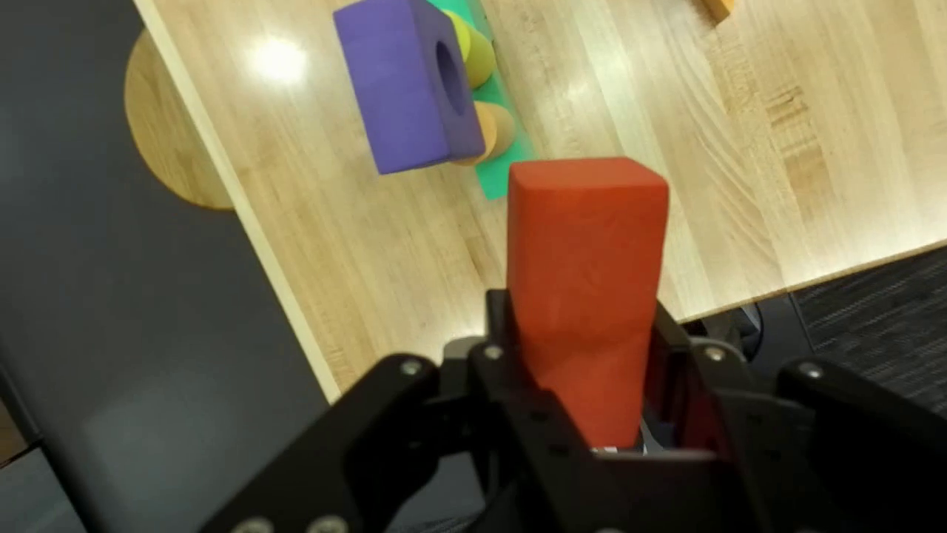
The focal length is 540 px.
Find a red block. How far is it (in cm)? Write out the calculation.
Position in the image: (584, 251)
Edges: (512, 301), (655, 302)
Size in pixels = sqrt((655 - 512)^2 + (302 - 301)^2) = 143 px
Real size ≈ 3.6 cm
Distance from the camera = focal length * real size / size in pixels = 540 * 3.6 / 143 = 13.6 cm
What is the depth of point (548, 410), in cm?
9.7
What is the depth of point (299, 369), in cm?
179.6
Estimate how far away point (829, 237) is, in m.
0.42
